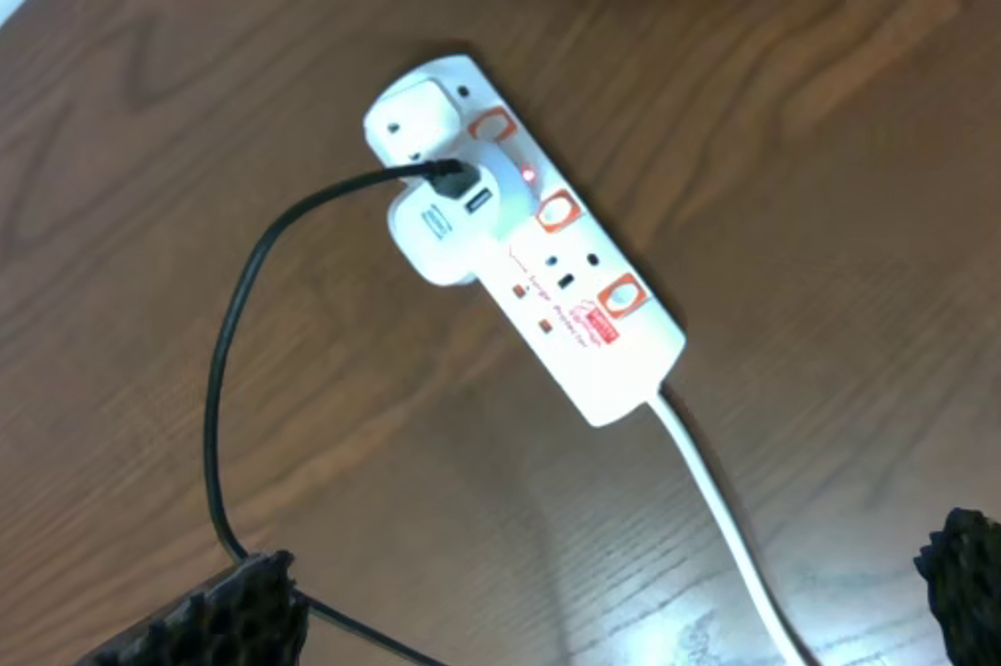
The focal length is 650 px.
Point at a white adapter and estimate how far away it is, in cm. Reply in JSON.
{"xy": [506, 230], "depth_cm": 30.1}
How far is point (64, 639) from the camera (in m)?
0.421
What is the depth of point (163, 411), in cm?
39.7
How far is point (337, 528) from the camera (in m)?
0.384
